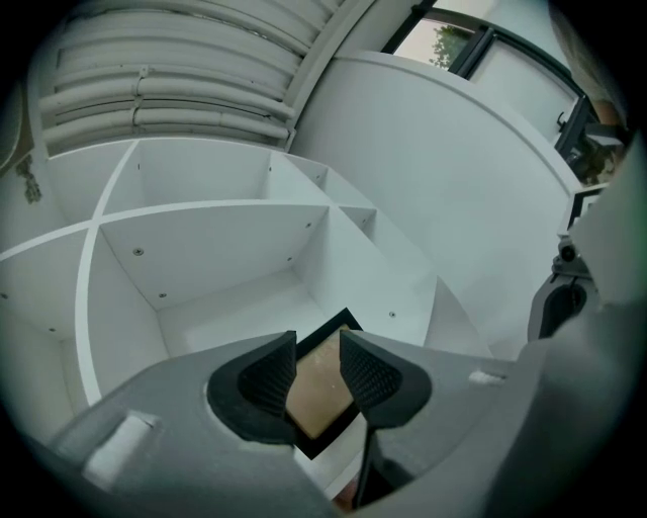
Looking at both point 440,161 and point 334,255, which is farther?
point 440,161

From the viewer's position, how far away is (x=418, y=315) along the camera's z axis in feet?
0.846

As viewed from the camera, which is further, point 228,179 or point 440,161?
point 440,161

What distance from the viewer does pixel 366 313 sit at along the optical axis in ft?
1.099

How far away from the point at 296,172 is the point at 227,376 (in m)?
0.461

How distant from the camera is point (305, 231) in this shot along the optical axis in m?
0.362

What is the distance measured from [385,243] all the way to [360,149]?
66.8 centimetres

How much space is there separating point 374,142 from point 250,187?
0.755m

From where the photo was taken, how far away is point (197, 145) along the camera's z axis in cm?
28.1

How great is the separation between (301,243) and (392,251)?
1.152 feet

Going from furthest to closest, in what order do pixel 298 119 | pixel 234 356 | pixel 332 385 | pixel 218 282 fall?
1. pixel 298 119
2. pixel 218 282
3. pixel 332 385
4. pixel 234 356

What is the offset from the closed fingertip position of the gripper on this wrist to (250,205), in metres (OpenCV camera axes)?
(-0.114, -0.130, 0.100)

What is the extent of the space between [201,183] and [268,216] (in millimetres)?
325

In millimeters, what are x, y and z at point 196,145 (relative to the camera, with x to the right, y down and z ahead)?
(-327, -294, 279)

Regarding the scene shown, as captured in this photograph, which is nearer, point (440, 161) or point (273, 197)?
point (273, 197)

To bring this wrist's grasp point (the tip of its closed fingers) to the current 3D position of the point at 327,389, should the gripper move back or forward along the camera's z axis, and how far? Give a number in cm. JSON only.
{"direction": "forward", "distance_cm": 2.6}

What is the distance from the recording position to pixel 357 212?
0.463m

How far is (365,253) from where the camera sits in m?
0.313

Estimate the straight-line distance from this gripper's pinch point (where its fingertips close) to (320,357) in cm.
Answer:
7.8

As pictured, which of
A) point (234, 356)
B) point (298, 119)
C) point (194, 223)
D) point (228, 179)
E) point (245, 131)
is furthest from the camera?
point (298, 119)

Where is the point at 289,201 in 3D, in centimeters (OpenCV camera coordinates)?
(-5.8, -10.0, 26.5)

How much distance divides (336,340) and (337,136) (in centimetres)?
120.2

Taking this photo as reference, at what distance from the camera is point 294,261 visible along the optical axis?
1.511ft

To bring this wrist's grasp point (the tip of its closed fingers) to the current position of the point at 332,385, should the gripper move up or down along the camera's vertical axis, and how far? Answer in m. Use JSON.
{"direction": "down", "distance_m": 0.091}

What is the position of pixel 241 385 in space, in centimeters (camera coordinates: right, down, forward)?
(-3.8, 6.2, 5.5)

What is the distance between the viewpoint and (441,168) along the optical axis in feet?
1.825

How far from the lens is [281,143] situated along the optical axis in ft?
3.355
